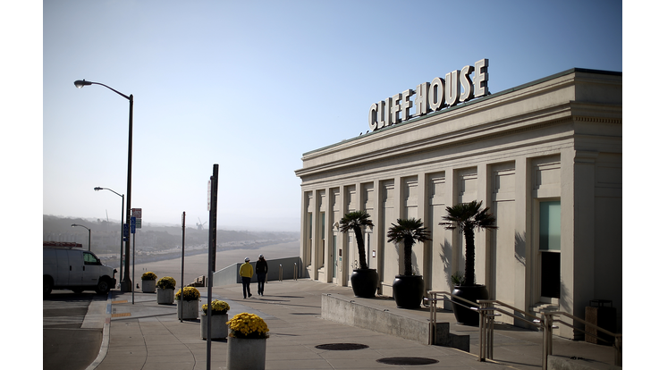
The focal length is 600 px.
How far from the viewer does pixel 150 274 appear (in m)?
29.9

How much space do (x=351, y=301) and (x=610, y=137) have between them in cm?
811

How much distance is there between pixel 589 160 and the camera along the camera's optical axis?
15.1 m

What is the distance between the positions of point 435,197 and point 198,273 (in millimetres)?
62163

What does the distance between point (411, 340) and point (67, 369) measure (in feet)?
23.5

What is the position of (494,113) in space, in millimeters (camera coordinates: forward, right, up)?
(18649, 5125, 2214)

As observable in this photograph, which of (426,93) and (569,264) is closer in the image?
(569,264)

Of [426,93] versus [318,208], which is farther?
[318,208]

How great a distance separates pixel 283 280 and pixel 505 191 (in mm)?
20428

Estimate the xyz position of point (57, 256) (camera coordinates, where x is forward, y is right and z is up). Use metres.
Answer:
(27.61, -12.49, -3.31)

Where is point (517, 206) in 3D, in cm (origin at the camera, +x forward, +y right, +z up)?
(1703, 534, -62)

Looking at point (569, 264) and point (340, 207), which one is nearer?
point (569, 264)

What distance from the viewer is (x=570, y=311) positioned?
1501 centimetres

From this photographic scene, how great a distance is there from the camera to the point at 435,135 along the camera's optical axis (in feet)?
70.3

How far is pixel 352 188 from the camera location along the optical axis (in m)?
29.6

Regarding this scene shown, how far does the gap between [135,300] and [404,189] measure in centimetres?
1230

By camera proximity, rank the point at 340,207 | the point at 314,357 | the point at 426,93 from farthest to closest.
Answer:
the point at 340,207 > the point at 426,93 > the point at 314,357

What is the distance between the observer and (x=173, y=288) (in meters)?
24.2

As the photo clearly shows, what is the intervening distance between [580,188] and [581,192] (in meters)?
0.12

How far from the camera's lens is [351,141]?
2947cm

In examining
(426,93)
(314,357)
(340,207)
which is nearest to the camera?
(314,357)

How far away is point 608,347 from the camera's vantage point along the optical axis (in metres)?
13.7

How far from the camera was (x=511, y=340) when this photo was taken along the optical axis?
14.3 m
